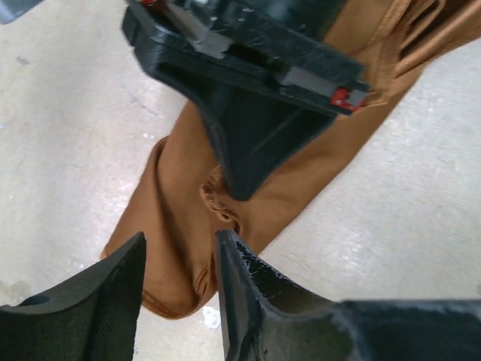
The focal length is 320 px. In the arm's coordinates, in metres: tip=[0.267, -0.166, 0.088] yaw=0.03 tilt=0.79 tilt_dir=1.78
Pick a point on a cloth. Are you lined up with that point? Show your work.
Cloth: at (167, 198)
Going straight down, the gripper lands at: (208, 216)
Error right in the picture ≈ -0.027 m
Error up in the picture ≈ 0.011 m
Picture right, in the arm's axes = (cos(yaw), sin(yaw)) = (cos(0.03), sin(0.03)) = (1.000, 0.030)
Picture up, in the arm's axes = (-sin(yaw), cos(yaw)) = (-0.030, 1.000)
Move = error right · picture right + error up · picture up = -0.027 · (1.000, 0.030) + 0.011 · (-0.030, 1.000) = (-0.027, 0.010) m
Goal = tip + move = (0.267, -0.166) + (-0.027, 0.010) = (0.240, -0.156) m
Distance to move = √((-0.027)² + 0.010²) = 0.029 m
Lined up (within 0.02 m)? 0.029 ≥ 0.02, so no
